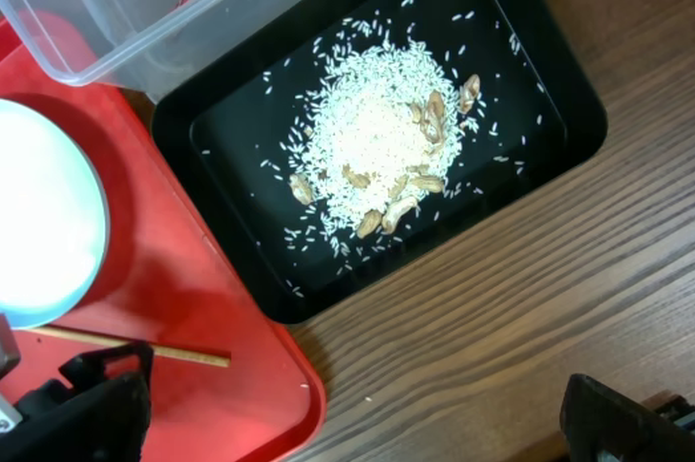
Query: Figure out whether the light blue bowl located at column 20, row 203 lies left or right of the hand.
Result: left
Query: Could you tell me how far to the left or right the black tray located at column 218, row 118 is from the fingers?
Result: 4.2 inches left
Query: Distance from the jaw tips to the light blue bowl along the approach axis?
Result: 10.2 inches
Query: How far must the end effector move forward until its tips are level with the black tray?
Result: 10.6 inches
